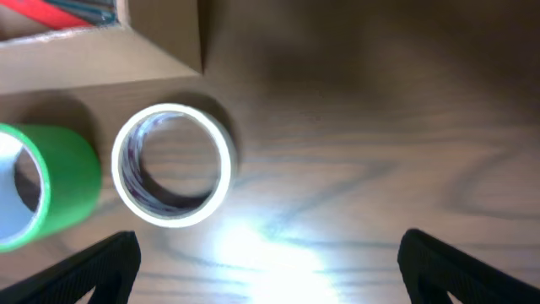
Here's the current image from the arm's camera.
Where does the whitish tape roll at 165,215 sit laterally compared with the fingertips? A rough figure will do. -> For the whitish tape roll at 165,215: 3 inches left.
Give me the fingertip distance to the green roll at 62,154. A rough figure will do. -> Distance is 7 inches.
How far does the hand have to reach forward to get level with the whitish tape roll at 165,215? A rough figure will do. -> Around 4 inches forward.
